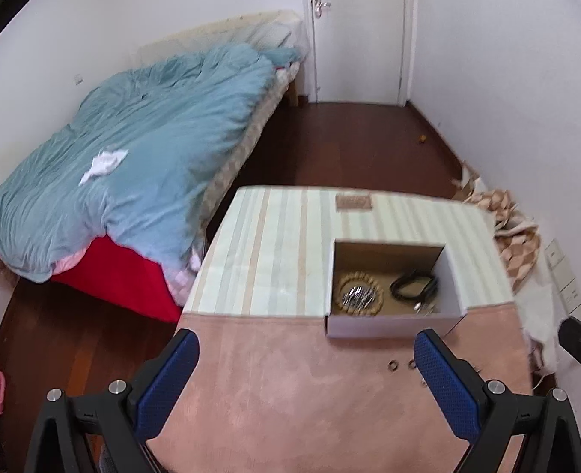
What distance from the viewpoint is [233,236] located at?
1.623 ft

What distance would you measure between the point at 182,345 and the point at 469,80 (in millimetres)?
1669

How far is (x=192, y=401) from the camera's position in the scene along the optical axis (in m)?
0.287

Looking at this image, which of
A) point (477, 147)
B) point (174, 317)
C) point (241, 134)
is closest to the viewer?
point (174, 317)

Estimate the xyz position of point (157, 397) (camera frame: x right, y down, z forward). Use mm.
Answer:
(-45, 51, 66)

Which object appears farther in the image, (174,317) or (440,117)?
(440,117)

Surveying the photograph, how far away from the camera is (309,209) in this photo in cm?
52.8

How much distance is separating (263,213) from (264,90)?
725 millimetres

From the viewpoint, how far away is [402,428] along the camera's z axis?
0.786 feet

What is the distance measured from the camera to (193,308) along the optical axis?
39.2cm

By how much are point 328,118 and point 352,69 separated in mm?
610

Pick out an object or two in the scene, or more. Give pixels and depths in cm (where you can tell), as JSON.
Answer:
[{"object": "black band", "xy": [414, 285]}, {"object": "open cardboard box", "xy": [393, 330], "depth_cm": 30.7}, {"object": "striped cloth", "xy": [277, 242], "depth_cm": 47.4}, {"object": "blue duvet", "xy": [131, 156], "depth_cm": 45.8}, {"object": "wooden bead bracelet", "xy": [361, 294]}, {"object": "pink mat", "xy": [303, 392], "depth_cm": 29.2}]

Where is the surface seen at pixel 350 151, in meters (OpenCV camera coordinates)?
(0.369, -0.540, 1.572)

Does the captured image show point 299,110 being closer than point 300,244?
No

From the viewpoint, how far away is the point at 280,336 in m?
0.350

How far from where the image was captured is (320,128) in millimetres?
1839

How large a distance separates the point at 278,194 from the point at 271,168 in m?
0.979

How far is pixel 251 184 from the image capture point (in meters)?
1.398
